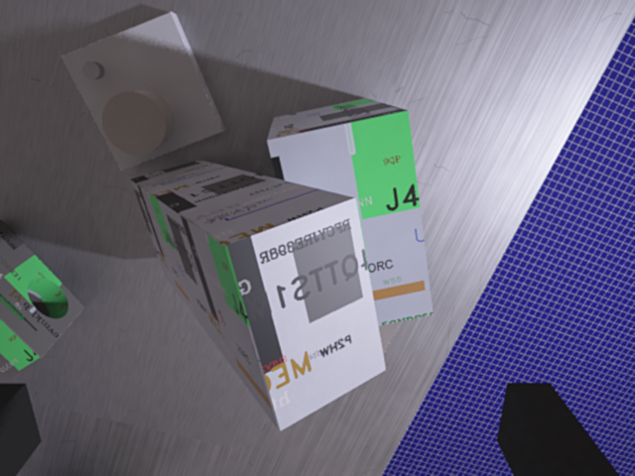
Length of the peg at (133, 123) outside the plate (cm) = 2
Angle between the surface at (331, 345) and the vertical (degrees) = 63
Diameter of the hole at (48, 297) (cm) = 3
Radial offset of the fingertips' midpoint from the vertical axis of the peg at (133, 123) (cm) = 9
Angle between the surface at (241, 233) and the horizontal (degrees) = 90
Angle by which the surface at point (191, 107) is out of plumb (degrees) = 90
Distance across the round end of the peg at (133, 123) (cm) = 3
